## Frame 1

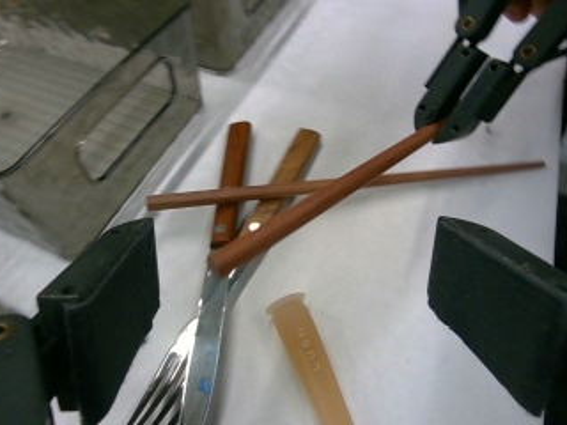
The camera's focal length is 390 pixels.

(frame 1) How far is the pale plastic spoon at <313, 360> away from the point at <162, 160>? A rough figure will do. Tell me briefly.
Around 161 mm, point to point.
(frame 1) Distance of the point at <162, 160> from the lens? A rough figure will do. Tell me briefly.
About 255 mm.
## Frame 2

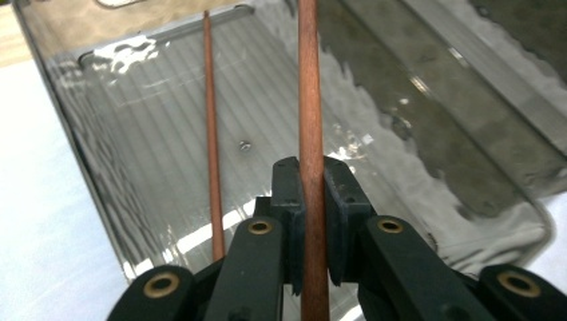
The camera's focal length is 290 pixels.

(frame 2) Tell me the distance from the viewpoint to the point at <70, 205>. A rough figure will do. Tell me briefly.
Around 170 mm.
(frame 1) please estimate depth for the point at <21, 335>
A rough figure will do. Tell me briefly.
About 58 mm.
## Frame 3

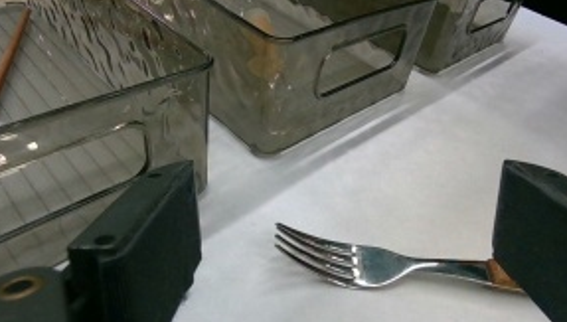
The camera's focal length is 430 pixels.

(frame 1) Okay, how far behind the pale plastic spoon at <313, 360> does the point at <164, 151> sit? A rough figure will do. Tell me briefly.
By about 81 mm.
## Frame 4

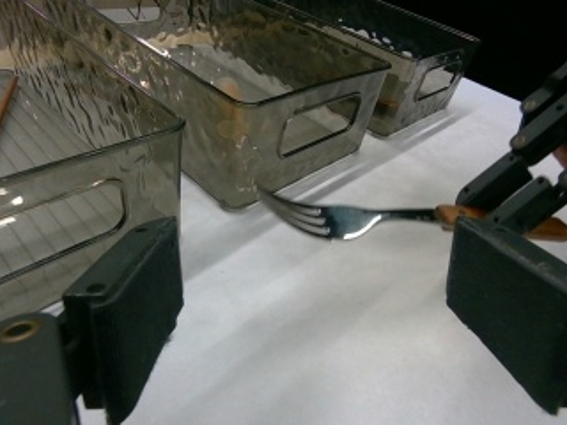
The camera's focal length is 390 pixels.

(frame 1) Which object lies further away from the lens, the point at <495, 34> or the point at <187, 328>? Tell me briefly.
I'd go with the point at <495, 34>.
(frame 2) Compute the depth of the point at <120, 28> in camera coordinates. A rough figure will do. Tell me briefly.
It's roughly 222 mm from the lens.
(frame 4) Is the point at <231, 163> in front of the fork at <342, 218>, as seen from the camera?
No
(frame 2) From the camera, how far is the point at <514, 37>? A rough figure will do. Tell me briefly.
It's roughly 261 mm from the lens.
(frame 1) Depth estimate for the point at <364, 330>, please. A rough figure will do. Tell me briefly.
Approximately 194 mm.
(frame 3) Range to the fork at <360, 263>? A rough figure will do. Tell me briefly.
It's about 201 mm away.
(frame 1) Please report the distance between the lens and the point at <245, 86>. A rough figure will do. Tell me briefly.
The point at <245, 86> sits about 300 mm away.
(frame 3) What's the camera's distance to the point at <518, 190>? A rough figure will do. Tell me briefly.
Estimated at 90 mm.
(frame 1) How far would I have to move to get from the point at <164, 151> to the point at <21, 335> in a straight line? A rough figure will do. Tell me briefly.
~208 mm
